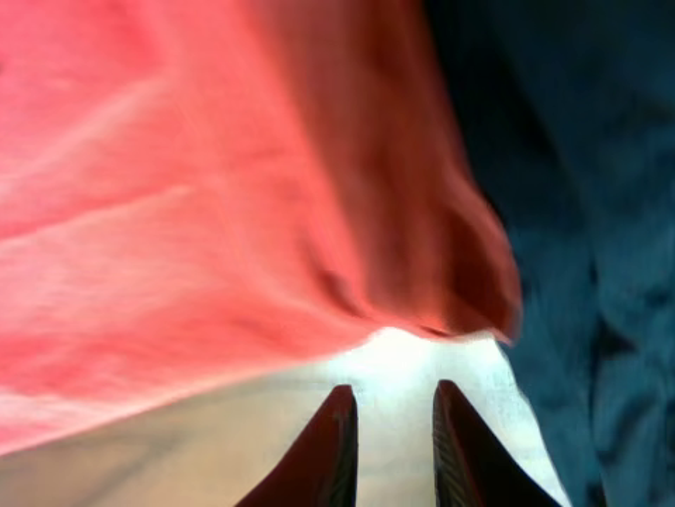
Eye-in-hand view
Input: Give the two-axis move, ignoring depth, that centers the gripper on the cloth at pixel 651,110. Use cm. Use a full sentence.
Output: Aiming the tool tip at the cloth at pixel 651,110 without moving forward requires 5.8 cm to the right and 5.8 cm up.
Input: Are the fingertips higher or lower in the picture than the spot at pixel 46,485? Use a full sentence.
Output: In the picture, the fingertips appear higher than the spot at pixel 46,485.
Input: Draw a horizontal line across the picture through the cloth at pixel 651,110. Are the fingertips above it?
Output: No.
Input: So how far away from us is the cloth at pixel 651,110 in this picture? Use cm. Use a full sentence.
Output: From the viewpoint of this photo, the cloth at pixel 651,110 is 10.2 cm away.
